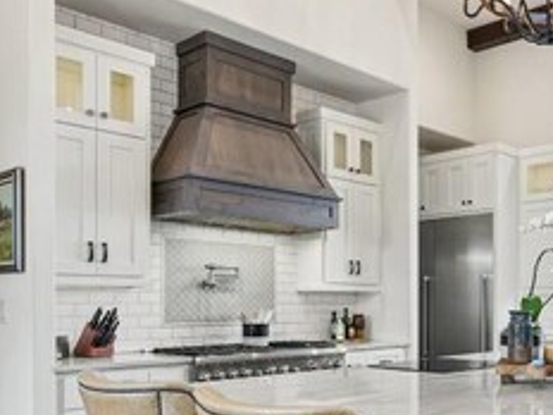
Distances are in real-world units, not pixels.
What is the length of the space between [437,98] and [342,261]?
2303 mm

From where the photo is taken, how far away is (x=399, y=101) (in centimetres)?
555

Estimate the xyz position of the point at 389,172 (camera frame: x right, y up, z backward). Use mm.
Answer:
(952, 277, -5528)

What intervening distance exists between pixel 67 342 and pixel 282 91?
85.0 inches

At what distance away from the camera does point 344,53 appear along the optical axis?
5.07 metres

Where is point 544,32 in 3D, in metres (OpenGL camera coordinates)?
(1.10, 0.72, -2.68)

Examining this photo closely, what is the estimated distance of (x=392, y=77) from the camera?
17.6ft

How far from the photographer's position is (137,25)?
475 cm

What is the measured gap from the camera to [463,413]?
1727 mm

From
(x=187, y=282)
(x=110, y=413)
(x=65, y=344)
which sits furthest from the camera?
(x=187, y=282)

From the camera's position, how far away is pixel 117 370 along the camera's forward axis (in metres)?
3.76

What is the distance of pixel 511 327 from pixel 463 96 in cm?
477

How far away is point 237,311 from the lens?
5038 mm

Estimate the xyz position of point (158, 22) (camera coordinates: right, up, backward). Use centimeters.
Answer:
(-65, 111, -468)

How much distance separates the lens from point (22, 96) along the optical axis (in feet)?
12.6

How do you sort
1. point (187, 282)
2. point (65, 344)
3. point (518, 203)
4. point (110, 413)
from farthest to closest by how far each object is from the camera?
point (518, 203) > point (187, 282) > point (65, 344) > point (110, 413)

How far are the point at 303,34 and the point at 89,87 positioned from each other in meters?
1.44

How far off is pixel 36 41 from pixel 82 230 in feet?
3.27

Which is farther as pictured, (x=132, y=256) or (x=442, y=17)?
(x=442, y=17)

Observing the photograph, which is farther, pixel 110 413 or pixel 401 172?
pixel 401 172

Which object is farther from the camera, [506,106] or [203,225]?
[506,106]

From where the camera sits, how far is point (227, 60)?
15.5ft

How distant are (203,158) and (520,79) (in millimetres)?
3711
